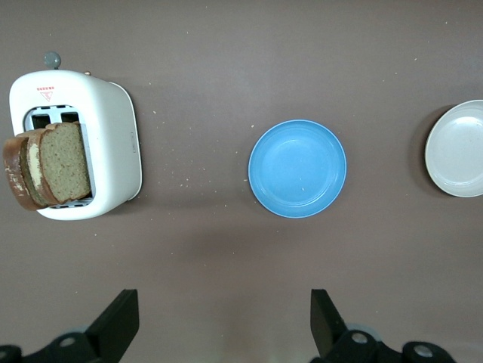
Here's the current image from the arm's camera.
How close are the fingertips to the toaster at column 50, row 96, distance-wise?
40.9 cm
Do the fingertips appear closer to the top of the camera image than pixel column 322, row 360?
yes
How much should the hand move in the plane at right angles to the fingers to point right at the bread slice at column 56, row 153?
24.1 cm left, then 8.4 cm up
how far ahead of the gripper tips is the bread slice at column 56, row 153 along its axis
23.0 cm
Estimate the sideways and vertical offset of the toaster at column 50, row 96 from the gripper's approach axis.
26.6 cm left, then 16.6 cm up
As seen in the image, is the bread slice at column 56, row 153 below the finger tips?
no
